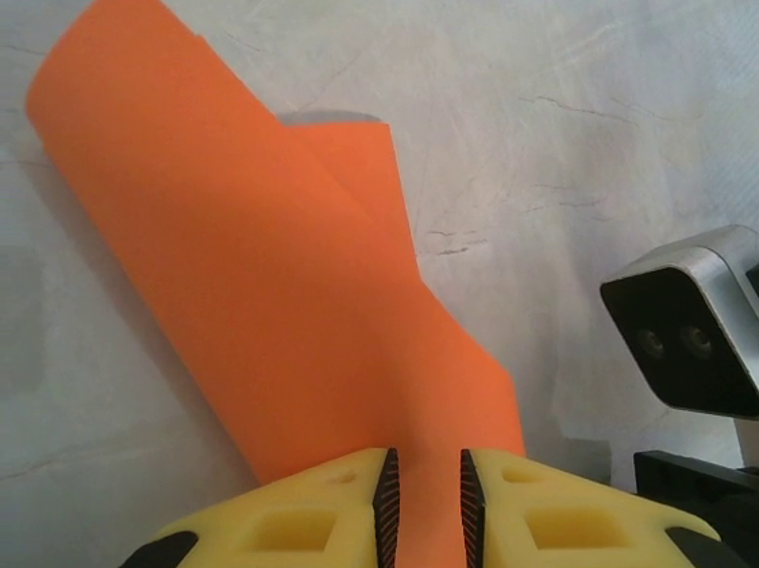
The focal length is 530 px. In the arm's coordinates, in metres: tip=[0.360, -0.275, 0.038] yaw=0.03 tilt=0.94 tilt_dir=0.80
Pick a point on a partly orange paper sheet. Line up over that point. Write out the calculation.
Partly orange paper sheet: pixel (262, 247)
Going straight down, the gripper lands at: (404, 470)
Offset right in the picture ≈ -0.030 m
Offset up in the picture ≈ 0.039 m
Picture right, in the arm's axes = (cos(yaw), sin(yaw)) = (cos(0.03), sin(0.03)) = (1.000, 0.030)
Picture up, in the arm's axes = (-sin(yaw), cos(yaw)) = (-0.030, 1.000)
Move = offset right * picture right + offset up * picture up = -0.030 * (1.000, 0.030) + 0.039 * (-0.030, 1.000) = (-0.031, 0.038) m
Target = tip + move = (0.360, -0.275) + (-0.031, 0.038) = (0.329, -0.237) m
Length of the move = sqrt((-0.031)^2 + 0.038^2) = 0.049 m
Already lined up (within 0.02 m)? 0.049 >= 0.02, so no
